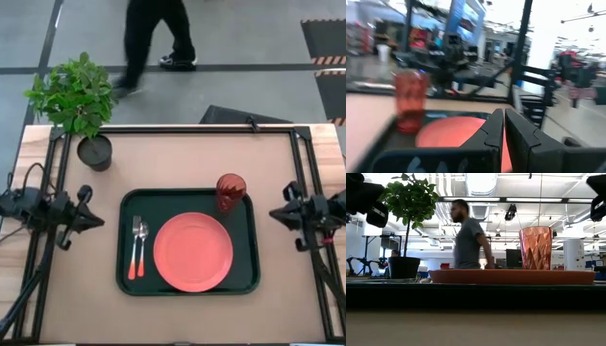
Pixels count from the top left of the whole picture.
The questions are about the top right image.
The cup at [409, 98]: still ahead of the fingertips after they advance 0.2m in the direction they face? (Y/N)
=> Y
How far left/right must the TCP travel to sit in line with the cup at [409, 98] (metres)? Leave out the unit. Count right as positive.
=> -0.218
